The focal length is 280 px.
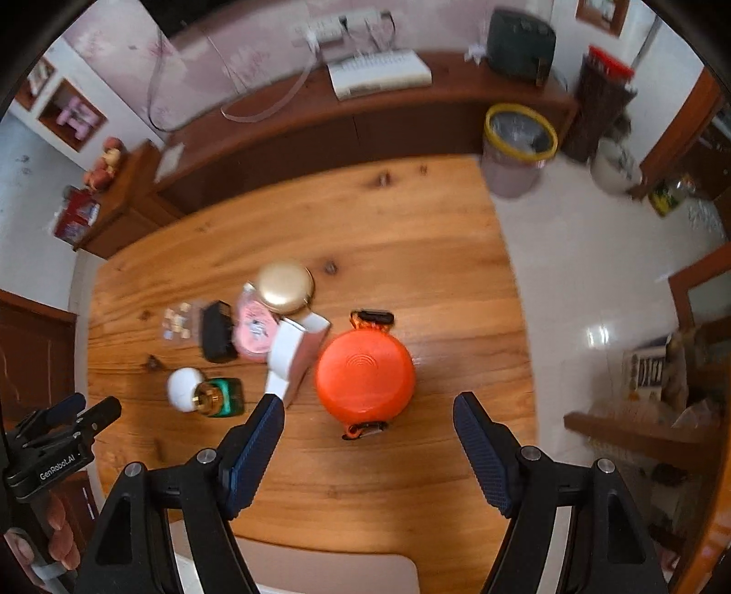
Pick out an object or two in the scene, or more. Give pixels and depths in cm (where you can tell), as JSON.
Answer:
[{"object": "pale chair seat", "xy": [319, 570]}, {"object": "yellow-rimmed bin", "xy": [518, 146], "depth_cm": 69.0}, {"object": "tiled floor", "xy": [594, 273], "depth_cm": 82.2}, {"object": "orange case", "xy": [365, 373], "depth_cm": 19.5}]

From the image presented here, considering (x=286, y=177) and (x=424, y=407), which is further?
(x=286, y=177)

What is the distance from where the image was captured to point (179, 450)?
24.8 cm

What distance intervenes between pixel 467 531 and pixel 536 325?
0.808 m

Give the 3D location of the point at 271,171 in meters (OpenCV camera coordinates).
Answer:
(-0.377, -0.578, 0.918)

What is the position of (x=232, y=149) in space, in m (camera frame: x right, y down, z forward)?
(-0.466, -0.591, 0.742)

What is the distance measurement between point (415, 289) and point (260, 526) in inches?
11.30

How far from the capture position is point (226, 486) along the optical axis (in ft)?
0.199

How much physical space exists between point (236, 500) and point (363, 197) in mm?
279

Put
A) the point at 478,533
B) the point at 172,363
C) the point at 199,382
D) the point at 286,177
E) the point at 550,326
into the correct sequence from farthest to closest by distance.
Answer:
the point at 286,177
the point at 550,326
the point at 172,363
the point at 199,382
the point at 478,533

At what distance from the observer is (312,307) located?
10.11 inches

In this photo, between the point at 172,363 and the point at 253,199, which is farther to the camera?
the point at 253,199

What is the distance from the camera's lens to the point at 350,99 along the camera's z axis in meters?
0.686

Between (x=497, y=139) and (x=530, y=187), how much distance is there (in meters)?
0.295

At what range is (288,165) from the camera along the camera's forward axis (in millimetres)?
906

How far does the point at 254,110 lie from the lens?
29.52 inches

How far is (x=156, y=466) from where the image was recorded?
248 mm

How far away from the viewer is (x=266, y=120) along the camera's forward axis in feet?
2.370
